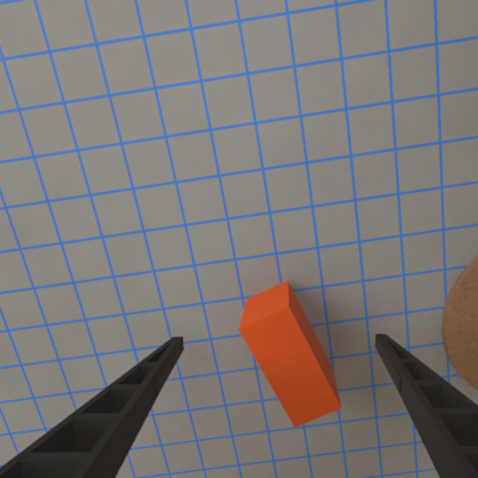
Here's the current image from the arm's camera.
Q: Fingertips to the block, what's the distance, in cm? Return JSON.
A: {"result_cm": 0.8}
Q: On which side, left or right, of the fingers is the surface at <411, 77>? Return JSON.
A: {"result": "right"}
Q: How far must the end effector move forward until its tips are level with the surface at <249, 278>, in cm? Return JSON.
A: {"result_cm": 2.2}
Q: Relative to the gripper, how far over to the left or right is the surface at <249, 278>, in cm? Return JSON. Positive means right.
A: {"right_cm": -1.5}
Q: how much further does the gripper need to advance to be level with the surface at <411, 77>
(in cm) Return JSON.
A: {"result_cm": 2.0}
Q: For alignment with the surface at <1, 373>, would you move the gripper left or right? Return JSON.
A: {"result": "left"}
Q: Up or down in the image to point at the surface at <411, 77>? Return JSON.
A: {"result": "up"}
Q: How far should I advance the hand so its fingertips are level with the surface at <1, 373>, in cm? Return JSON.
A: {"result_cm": 2.4}
